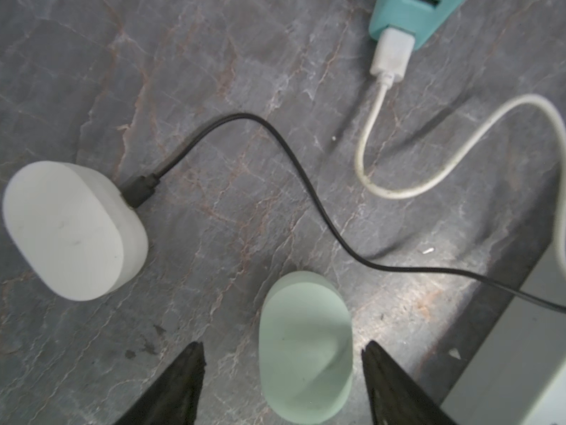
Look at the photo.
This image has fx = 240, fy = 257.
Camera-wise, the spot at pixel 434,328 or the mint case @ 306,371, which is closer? The mint case @ 306,371
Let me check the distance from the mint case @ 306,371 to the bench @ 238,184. 8.5 centimeters
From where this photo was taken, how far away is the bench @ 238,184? 12.1 centimeters
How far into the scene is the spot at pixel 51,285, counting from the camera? 10.1 centimeters
